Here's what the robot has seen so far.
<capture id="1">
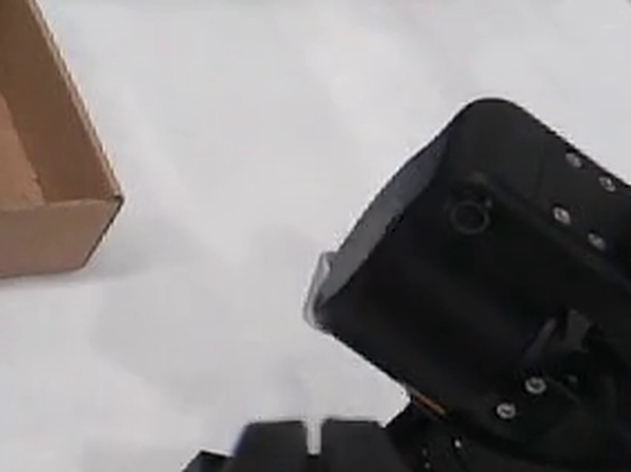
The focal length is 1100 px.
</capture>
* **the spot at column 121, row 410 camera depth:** 45.0cm.
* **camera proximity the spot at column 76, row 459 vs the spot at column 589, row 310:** The spot at column 589, row 310.
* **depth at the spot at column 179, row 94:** 58.7cm.
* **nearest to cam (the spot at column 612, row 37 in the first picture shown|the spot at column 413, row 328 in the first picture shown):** The spot at column 413, row 328 in the first picture shown.
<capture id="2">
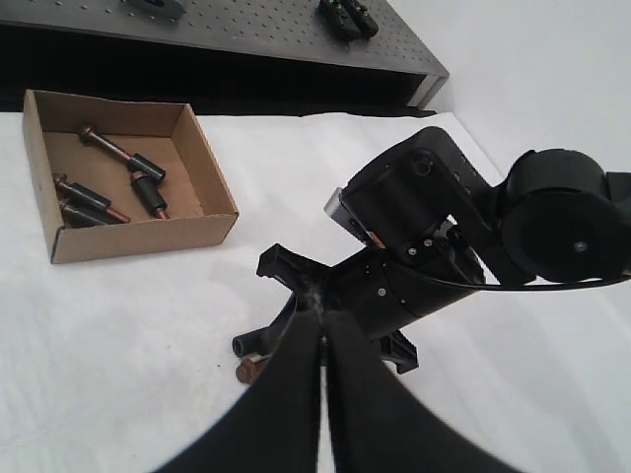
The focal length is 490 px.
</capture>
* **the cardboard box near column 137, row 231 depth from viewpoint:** 40.0cm.
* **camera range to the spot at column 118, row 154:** 47.4cm.
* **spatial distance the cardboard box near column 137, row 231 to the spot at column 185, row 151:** 14.6cm.
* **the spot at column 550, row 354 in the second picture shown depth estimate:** 62.9cm.
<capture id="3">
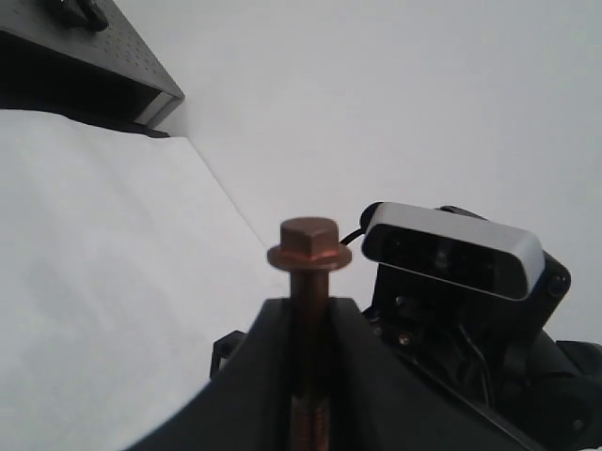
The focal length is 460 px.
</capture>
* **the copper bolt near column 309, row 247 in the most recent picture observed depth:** 10.1cm.
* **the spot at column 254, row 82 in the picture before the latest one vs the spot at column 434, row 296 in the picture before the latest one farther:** The spot at column 254, row 82 in the picture before the latest one.
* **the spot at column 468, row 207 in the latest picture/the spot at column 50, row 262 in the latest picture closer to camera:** The spot at column 50, row 262 in the latest picture.
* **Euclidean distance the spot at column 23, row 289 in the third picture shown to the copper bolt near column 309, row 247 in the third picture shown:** 32.5cm.
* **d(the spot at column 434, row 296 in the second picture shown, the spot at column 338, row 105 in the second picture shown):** 55.4cm.
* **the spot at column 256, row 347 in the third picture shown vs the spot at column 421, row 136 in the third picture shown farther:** The spot at column 421, row 136 in the third picture shown.
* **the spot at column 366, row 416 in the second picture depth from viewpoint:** 7.3cm.
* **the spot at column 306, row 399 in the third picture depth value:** 11.0cm.
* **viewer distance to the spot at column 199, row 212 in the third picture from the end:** 54.0cm.
